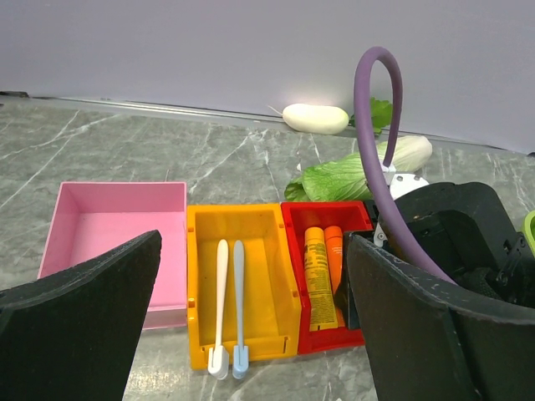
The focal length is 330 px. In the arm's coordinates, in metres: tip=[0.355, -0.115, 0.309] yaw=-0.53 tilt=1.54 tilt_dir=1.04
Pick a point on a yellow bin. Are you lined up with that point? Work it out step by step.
Yellow bin: at (272, 304)
Going straight down, the gripper lands at: (213, 357)
Gap right in the image ≈ 0.072 m
Gap up in the image ≈ 0.079 m
Image right, in the arm's axes = (cos(yaw), sin(yaw)) = (cos(-0.53), sin(-0.53)) = (0.863, -0.506)
Image up, in the arm's axes = (-sin(yaw), cos(yaw)) = (0.506, 0.863)
Move = gap right × image right + gap up × image up = 0.072 × (0.863, -0.506) + 0.079 × (0.506, 0.863) = (0.102, 0.032) m
Target = tip + move = (0.355, -0.115) + (0.102, 0.032) = (0.457, -0.083) m
Distance to move = √(0.102² + 0.032²) = 0.107 m
Lined up (within 0.02 m)? 0.107 ≥ 0.02, so no
